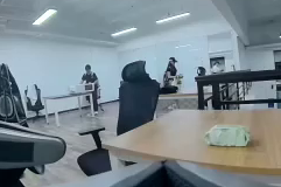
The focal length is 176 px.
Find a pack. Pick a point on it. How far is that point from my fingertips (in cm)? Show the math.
Where the fingertips would meet: at (154, 159), depth ≈ 10.7 cm
Pack: at (229, 137), depth ≈ 62.9 cm
Ahead = object depth - fingertip depth = 62.9 - 10.7 = 52.2 cm
Right of the fingertips ≈ 25.1 cm
Down from the fingertips ≈ 17.9 cm
Distance = √(ahead² + right² + down²) = √(52.2² + 25.1² + 17.9²) = 60.6 cm
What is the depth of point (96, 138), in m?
1.480
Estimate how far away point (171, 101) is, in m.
3.528
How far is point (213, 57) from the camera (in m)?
5.969
